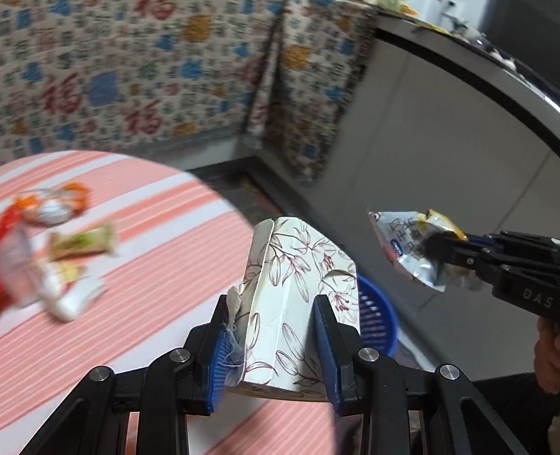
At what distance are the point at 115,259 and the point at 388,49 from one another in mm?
742

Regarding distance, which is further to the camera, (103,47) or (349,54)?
(349,54)

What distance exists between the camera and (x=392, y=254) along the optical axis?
17.0cm

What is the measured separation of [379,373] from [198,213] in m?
0.303

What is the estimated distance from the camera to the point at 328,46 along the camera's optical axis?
0.654 metres

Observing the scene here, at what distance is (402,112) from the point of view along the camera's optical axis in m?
0.610

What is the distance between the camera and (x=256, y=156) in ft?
3.774

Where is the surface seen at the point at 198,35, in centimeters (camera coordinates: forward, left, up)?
(59.8, 22.0, 53.2)

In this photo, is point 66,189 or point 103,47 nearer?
point 66,189

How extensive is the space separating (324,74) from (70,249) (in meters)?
0.748

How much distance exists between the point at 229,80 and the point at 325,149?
1.248 feet

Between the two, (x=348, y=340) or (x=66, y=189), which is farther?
(x=66, y=189)

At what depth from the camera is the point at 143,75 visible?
0.588 metres

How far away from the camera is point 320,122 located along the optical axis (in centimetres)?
77.6

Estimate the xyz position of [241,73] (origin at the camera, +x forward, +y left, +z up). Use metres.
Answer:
(0.783, 0.122, 0.500)

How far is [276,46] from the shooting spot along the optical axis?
2.409ft

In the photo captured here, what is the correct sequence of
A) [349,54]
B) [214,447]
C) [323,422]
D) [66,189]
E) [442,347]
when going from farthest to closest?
[442,347], [349,54], [66,189], [323,422], [214,447]

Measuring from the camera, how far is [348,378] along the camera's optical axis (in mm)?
68

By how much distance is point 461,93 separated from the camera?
1.534ft

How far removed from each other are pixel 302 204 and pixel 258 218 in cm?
17.1

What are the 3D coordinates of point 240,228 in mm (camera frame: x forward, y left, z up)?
(332, 48, -2)

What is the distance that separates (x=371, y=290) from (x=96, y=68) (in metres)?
0.859

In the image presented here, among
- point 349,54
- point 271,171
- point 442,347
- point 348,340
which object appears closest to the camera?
point 348,340
